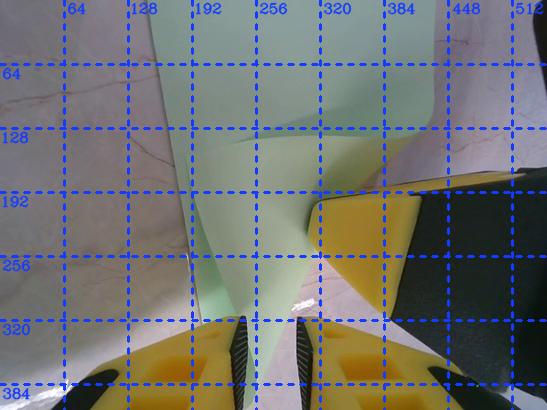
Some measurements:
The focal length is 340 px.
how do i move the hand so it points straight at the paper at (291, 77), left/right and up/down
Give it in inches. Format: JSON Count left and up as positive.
{"left_in": -0.2, "up_in": 2.5}
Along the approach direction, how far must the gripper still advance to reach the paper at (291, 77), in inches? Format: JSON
{"value_in": 1.3}
